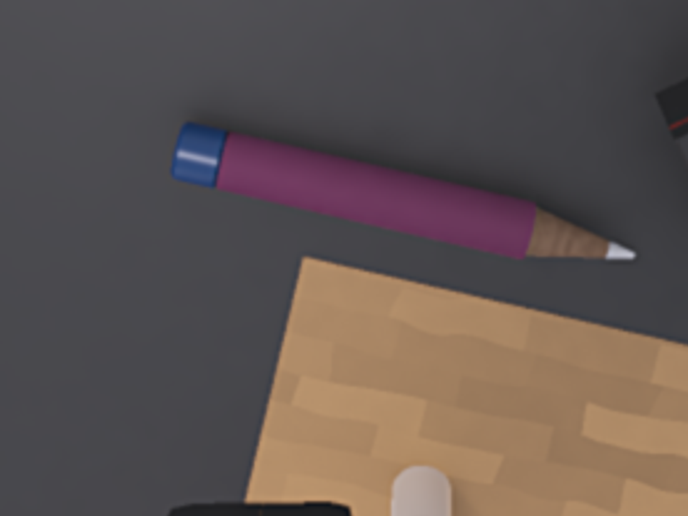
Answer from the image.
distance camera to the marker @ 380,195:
347 millimetres
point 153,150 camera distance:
362 millimetres
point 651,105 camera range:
348 millimetres
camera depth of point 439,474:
395 millimetres
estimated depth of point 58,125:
360 millimetres
